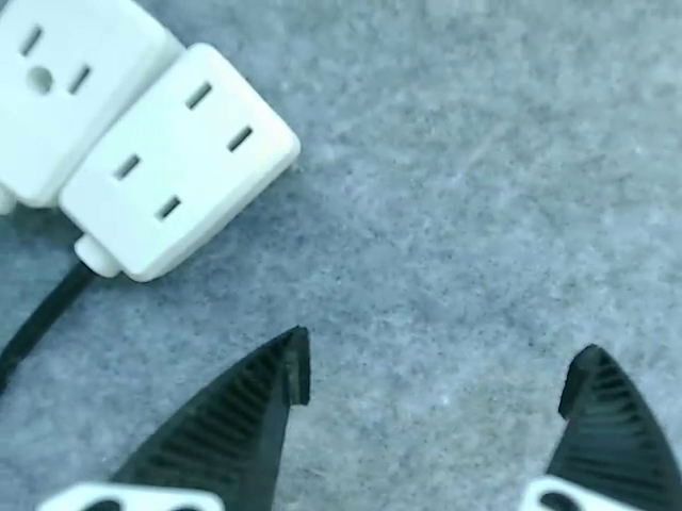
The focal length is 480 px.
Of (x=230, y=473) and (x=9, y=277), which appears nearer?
(x=230, y=473)

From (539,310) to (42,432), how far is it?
0.431 feet

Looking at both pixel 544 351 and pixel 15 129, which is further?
pixel 544 351

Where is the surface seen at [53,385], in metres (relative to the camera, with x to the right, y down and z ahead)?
(-0.076, 0.033, 0.123)

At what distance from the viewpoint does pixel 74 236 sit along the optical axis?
0.12 m

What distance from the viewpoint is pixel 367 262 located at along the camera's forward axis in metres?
0.12

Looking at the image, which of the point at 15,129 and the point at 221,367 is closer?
the point at 15,129

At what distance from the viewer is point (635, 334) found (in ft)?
0.41

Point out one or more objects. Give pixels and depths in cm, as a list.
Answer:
- face-up sockets (176,161): 10.0 cm

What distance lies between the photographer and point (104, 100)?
0.10 metres

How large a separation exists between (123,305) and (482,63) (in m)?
0.11

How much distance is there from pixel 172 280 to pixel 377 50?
2.98 inches

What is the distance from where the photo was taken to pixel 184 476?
79 millimetres

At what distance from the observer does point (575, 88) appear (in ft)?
0.38

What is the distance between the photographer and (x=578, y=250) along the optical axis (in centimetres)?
12.1

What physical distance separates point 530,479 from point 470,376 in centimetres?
3.4

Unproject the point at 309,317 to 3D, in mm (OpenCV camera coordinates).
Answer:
(-11, 16, 121)

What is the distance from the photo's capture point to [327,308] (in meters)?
0.12
